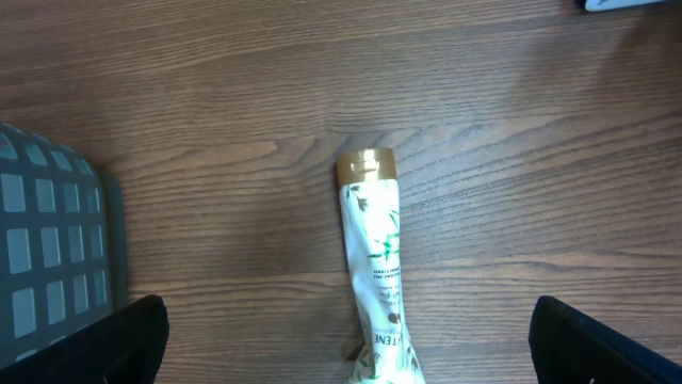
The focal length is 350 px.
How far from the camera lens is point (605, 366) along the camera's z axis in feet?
0.205

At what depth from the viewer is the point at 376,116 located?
317mm

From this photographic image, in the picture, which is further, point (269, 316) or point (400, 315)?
point (269, 316)

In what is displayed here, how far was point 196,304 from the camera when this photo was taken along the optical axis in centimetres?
31.7

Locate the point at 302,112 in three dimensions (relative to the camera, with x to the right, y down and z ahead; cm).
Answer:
(-3.8, -7.5, 32.2)

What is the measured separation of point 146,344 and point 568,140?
34.2 cm

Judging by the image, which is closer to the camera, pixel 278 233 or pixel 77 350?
pixel 77 350

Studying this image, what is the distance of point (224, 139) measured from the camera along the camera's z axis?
325mm

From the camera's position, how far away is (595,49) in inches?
12.08

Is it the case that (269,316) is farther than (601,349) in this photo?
Yes

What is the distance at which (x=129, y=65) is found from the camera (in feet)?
1.105

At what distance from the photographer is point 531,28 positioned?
0.312 m

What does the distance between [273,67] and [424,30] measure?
0.476 ft

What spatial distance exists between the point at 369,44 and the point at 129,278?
315 mm

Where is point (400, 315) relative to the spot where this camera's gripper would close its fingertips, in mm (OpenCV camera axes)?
(44, 57, 163)

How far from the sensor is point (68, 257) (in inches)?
9.46

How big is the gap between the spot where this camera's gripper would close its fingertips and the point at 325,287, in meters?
0.222

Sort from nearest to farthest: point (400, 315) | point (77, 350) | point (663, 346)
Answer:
point (77, 350) → point (400, 315) → point (663, 346)

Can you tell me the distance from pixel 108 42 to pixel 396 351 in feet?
1.283

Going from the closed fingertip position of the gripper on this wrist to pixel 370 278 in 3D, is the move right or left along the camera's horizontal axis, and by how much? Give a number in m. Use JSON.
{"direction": "right", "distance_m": 0.022}

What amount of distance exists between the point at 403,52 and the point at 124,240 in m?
0.315

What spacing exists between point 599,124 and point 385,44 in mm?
204

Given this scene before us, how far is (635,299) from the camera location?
29.2 cm

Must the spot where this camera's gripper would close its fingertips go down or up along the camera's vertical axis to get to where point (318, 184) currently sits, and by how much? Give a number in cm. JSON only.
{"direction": "up", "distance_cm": 4.2}

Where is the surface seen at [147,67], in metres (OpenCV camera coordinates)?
(-0.191, -0.123, 0.335)

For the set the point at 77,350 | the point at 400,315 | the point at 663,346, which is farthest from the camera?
the point at 663,346

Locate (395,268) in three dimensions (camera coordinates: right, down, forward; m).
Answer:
(0.040, 0.056, 0.261)
